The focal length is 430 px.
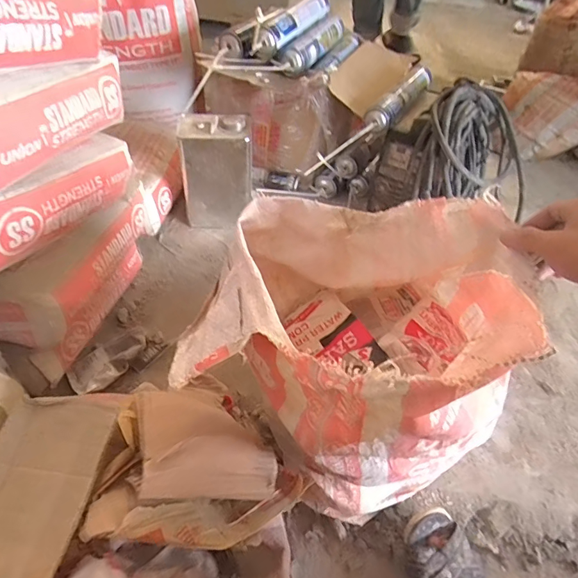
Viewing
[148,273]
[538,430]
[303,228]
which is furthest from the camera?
[148,273]

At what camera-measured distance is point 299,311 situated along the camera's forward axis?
588 mm

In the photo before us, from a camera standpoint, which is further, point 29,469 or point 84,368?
point 84,368

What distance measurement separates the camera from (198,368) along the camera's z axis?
39.5 centimetres

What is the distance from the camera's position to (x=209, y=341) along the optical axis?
0.42m

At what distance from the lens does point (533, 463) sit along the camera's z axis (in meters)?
0.71

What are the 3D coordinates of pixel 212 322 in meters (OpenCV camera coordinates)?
(-0.078, 0.034, 0.435)

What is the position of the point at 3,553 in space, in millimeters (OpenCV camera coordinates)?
(-282, 261, 422)

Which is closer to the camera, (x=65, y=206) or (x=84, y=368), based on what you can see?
(x=65, y=206)

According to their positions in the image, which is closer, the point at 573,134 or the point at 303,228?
the point at 303,228

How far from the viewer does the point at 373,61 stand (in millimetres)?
1200

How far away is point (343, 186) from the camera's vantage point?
3.815 ft

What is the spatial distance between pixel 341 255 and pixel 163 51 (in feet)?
2.86

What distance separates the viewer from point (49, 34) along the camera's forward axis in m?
0.49

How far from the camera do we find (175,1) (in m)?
1.03

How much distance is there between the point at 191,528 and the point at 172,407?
0.15 meters

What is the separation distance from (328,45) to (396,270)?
2.687 ft

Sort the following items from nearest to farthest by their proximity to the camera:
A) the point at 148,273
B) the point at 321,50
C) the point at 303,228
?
the point at 303,228 → the point at 148,273 → the point at 321,50

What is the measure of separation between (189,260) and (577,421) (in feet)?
2.74

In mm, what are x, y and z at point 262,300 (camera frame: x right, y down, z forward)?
(-25, 10, 394)

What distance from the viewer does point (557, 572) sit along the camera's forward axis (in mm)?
646

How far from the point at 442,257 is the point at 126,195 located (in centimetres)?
57.7

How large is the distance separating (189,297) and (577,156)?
1348mm
